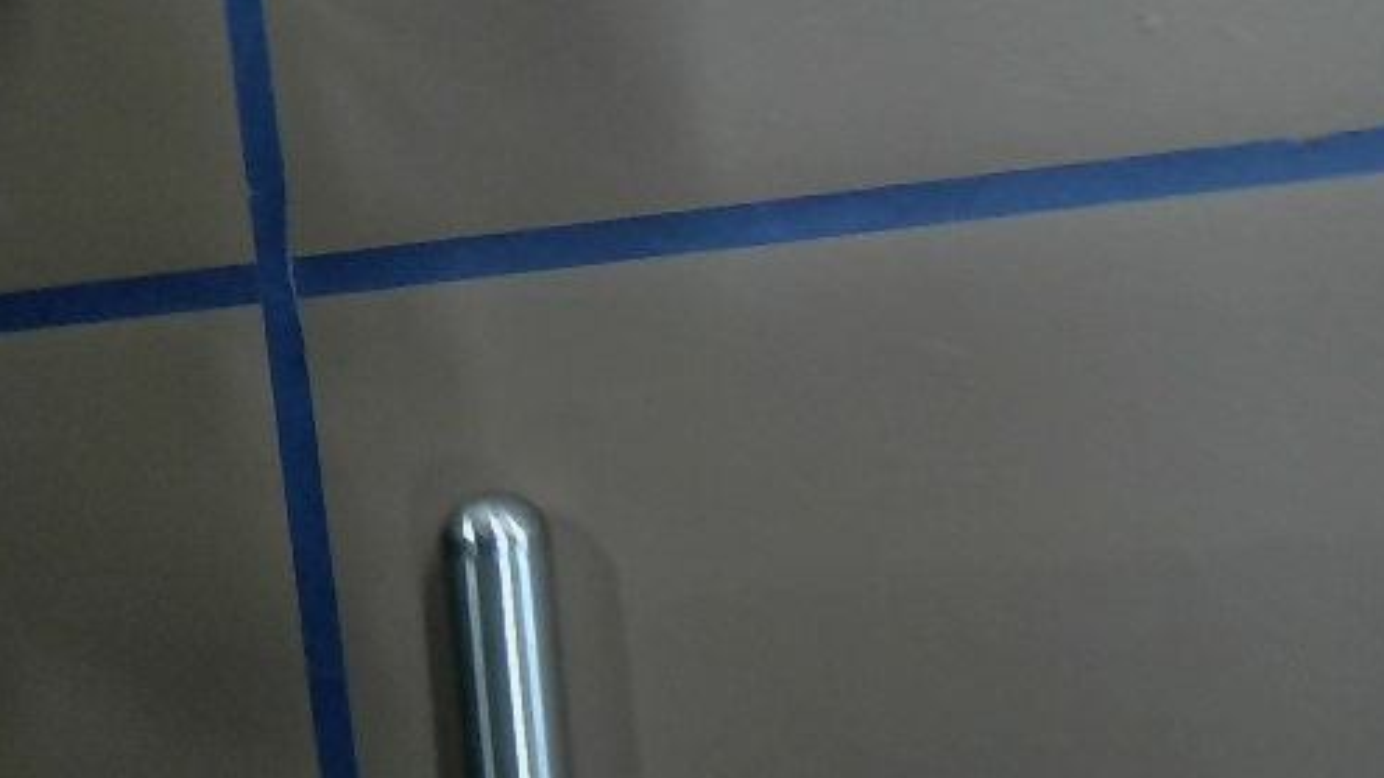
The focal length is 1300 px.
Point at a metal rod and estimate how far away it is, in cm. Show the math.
Position in the image: (495, 539)
Edge pixels: (470, 743), (561, 734)
Span in the image = √((561 - 470)² + (743 - 734)²) = 91 px
Actual span ≈ 2.0 cm
Depth = focal length · actual span / span in the image = 1300 · 2.0 / 91 = 28.6 cm
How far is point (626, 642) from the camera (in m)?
0.30
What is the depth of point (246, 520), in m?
0.31
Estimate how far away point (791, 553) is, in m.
0.29
